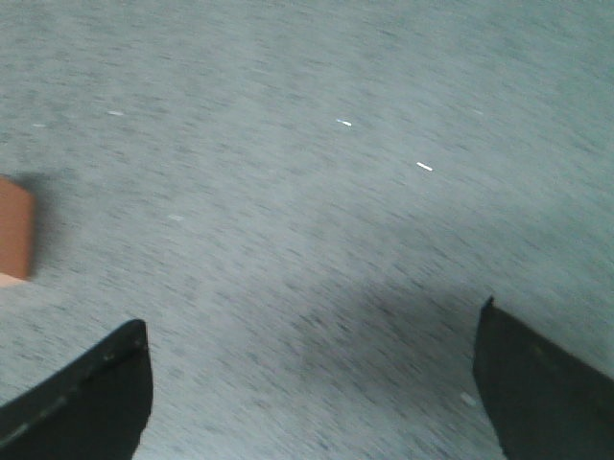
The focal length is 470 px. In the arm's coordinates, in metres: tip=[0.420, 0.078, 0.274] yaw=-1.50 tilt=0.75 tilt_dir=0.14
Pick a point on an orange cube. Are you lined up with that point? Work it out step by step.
Orange cube: at (15, 200)
Where the gripper would land, going straight down: (333, 385)
Offset right in the image ≈ -0.190 m
Offset up in the image ≈ 0.110 m
Image right, in the arm's axes = (cos(yaw), sin(yaw)) = (cos(-1.50), sin(-1.50)) = (0.071, -0.997)
Image up, in the arm's axes = (-sin(yaw), cos(yaw)) = (0.997, 0.071)
Move = offset right × image right + offset up × image up = -0.190 × (0.071, -0.997) + 0.110 × (0.997, 0.071) = (0.096, 0.197) m
Target = tip + move = (0.420, 0.078) + (0.096, 0.197) = (0.516, 0.275) m
Length of the move = √(0.096² + 0.197²) = 0.219 m
Lined up (within 0.02 m)? 0.219 ≥ 0.02, so no
